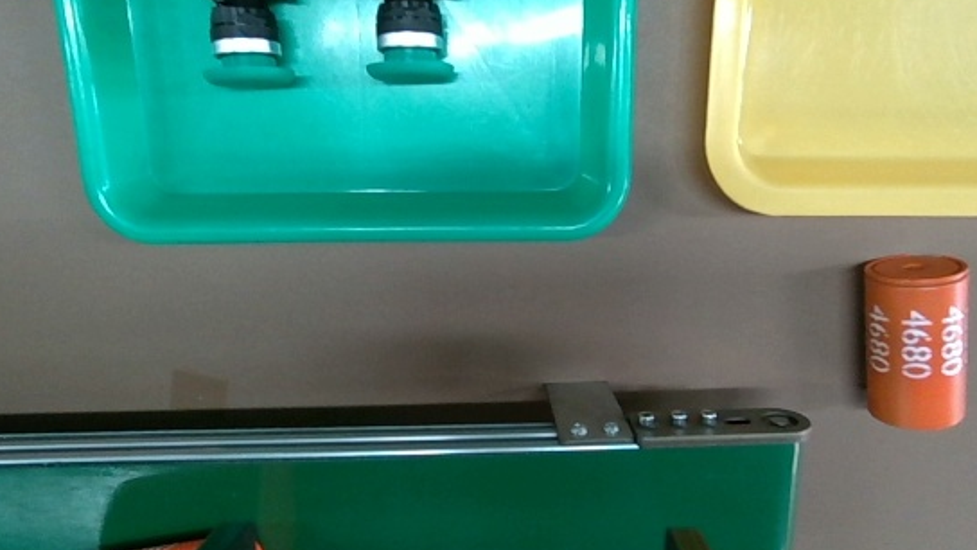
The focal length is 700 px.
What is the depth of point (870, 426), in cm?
38.6
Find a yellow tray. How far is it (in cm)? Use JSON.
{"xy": [897, 38], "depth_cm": 33.0}
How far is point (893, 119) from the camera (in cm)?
34.1
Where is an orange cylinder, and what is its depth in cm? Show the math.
Location: (913, 293)
Endpoints: (916, 256), (916, 428)
Size in the image = 428 − 256 = 172 px
Real size ≈ 8.7 cm
Depth = focal length × real size ÷ size in the image = 700 × 8.7 ÷ 172 = 35.4 cm
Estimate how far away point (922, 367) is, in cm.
33.7
